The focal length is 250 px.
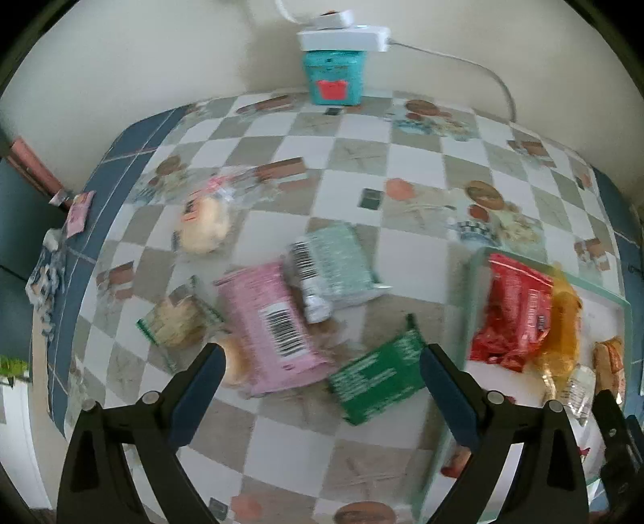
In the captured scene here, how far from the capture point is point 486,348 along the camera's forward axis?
6.19 inches

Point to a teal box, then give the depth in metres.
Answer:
(334, 77), 0.250 metres

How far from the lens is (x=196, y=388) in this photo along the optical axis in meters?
0.077

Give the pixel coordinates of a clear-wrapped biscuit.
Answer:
(181,323)

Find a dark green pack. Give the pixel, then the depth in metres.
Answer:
(378, 383), 0.153 metres

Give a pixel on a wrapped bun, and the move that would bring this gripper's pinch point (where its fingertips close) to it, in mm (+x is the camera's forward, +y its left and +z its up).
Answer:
(205, 226), offset (72, 103, 81)

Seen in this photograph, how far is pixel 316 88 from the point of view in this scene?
0.278 meters

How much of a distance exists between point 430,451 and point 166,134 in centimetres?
59.6

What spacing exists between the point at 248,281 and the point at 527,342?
0.222 m

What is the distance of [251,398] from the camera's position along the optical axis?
18.2 cm

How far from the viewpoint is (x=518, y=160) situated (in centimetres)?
23.8

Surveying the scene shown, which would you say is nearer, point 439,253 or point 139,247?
point 439,253

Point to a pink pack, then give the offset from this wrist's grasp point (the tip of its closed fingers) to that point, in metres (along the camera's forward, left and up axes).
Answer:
[268, 327], offset (0.035, 0.036, 0.001)

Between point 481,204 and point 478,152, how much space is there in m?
0.096

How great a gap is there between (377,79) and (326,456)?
49.0 centimetres

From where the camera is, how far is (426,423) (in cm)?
15.9

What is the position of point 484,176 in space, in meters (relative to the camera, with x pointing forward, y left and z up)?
(0.232, -0.197, 0.121)

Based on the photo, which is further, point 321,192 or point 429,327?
point 321,192

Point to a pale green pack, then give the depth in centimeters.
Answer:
[338, 266], 18.4 centimeters

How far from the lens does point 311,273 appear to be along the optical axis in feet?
0.606

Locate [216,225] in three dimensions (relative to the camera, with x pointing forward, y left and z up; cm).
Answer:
(20.9, 9.5, 4.8)

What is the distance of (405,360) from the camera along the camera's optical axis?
0.514ft

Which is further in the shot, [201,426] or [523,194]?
[523,194]
